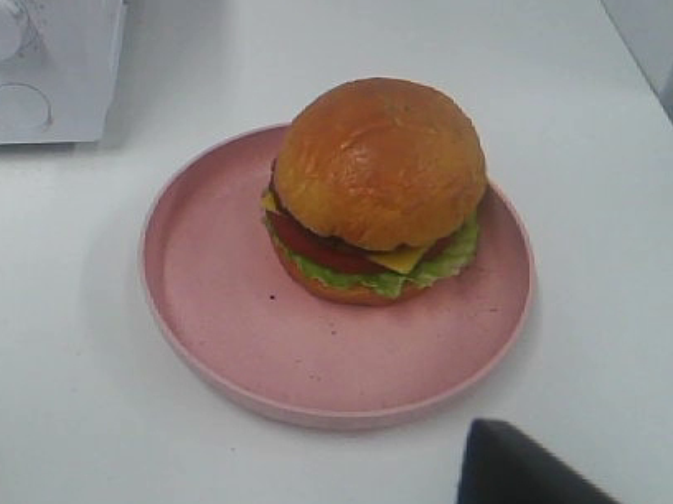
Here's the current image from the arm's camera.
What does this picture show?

A burger with lettuce, cheese and a red tomato-like slice sits on a round pink plate on a white surface, with part of a pale appliance-like object at the upper left and a dark blurry shape at the bottom edge.

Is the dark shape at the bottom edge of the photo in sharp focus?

No, it is blurry.

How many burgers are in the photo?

Just one

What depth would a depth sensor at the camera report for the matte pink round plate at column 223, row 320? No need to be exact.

The matte pink round plate at column 223, row 320 sits about 44 cm away.

